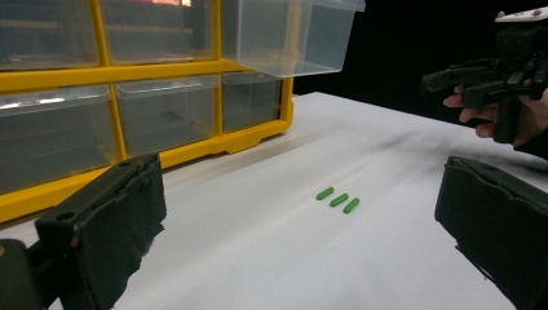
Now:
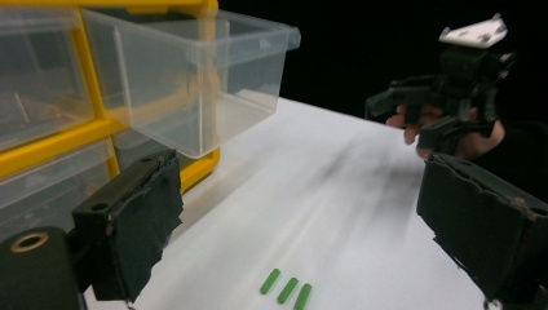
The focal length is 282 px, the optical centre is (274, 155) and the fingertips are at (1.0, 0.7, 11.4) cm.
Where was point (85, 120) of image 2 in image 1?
[208, 58]
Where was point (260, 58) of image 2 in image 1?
[334, 9]
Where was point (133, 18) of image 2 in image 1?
out of view
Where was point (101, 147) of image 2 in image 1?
[214, 78]
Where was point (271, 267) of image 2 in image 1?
[326, 187]
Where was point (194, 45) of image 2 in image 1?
out of view
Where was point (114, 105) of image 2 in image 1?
[227, 51]
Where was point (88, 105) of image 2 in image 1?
[211, 48]
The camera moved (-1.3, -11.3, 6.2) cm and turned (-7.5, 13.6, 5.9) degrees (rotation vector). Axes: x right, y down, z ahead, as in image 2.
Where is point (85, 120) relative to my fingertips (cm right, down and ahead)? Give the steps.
In image 1: (208, 58)
Lens distortion: small
With the camera's turn undone = (208, 58) rotated by (7.5, -13.6, -5.9) degrees = (111, 15)
Disparity in y = 15 - 120 = -105 px
Pixels from centre = 15 - 155 = -140 px
Depth = (focal length * move down - pixels from centre * move ahead) / disparity = (282 * (-11.3) - (-140) * 6.2) / (-105) = (-3186.6 - (-868)) / (-105) = -2318.6 / (-105) = 22.1 cm
Right of the camera = (x - centre x) * depth / focal length = (85 - 274) * 22.1 / 282 = -14.8 cm
Down from the camera = (y - centre y) * depth / focal length = (120 - 155) * 22.1 / 282 = -2.7 cm
Offset = (right, down, depth) - fingertips = (-14.8, -2.7, 22.1) - (1.0, 0.7, 11.4) = (-15.8, -3.4, 10.7) cm
Between the fingers? no
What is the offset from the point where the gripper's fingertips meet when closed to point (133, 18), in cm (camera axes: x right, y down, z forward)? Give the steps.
In image 1: out of view, so can't triangulate
Estimated depth ≈ 22.9 cm
Right of the camera = (x - centre x) * depth / focal length = (133 - 274) * 22.9 / 282 = -11.4 cm
Down from the camera = (y - centre y) * depth / focal length = (18 - 155) * 22.9 / 282 = -11.1 cm
Offset = (right, down, depth) - fingertips = (-11.4, -11.1, 22.9) - (1.0, 0.7, 11.4) = (-12.4, -11.8, 11.5) cm
Between the fingers? no
